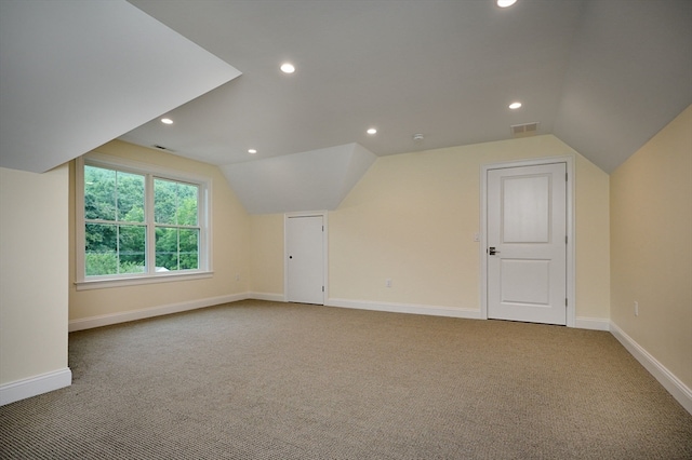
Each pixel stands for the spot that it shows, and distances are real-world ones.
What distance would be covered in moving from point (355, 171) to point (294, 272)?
214cm

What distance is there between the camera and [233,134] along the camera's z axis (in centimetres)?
421

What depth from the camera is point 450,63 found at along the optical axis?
256cm

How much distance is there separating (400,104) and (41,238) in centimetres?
309

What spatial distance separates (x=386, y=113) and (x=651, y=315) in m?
2.87

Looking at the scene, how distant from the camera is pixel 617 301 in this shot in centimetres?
367

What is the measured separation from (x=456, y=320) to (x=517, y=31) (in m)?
3.42

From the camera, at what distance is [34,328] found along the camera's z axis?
2.39 meters

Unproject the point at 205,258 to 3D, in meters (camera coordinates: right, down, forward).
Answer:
(-2.36, 0.48, 5.79)

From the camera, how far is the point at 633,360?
2980 millimetres

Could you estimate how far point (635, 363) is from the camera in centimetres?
290

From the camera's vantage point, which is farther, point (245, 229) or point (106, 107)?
point (245, 229)

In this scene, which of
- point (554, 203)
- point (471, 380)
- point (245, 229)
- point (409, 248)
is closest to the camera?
point (471, 380)

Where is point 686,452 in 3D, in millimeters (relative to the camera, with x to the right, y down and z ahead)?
(1651, 1084, 1671)

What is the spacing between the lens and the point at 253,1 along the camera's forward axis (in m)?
1.89

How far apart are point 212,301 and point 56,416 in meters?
3.74

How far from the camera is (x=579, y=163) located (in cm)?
413

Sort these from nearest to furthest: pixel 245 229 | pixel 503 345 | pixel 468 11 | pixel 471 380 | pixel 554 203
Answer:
1. pixel 468 11
2. pixel 471 380
3. pixel 503 345
4. pixel 554 203
5. pixel 245 229

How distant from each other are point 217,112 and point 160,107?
1.17 meters

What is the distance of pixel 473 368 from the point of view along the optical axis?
2795 mm

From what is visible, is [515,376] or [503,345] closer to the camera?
[515,376]

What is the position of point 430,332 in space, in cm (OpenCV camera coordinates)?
(97, 117, 394)
